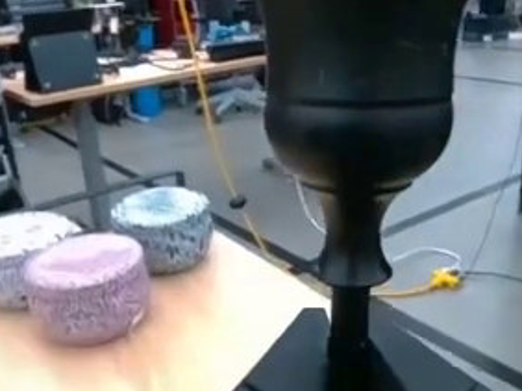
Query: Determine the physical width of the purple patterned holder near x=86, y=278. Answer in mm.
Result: 59 mm
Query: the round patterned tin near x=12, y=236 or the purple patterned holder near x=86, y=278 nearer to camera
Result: the purple patterned holder
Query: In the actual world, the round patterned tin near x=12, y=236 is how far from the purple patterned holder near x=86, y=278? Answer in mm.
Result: 79 mm
